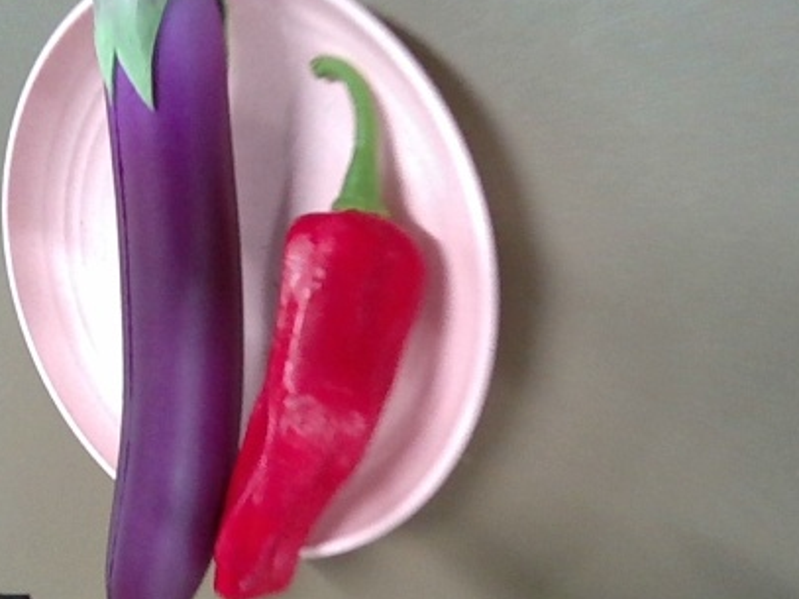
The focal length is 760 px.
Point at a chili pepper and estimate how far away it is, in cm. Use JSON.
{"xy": [354, 270], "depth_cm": 20.8}
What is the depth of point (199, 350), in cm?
23.4
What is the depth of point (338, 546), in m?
0.253
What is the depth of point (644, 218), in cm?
20.1
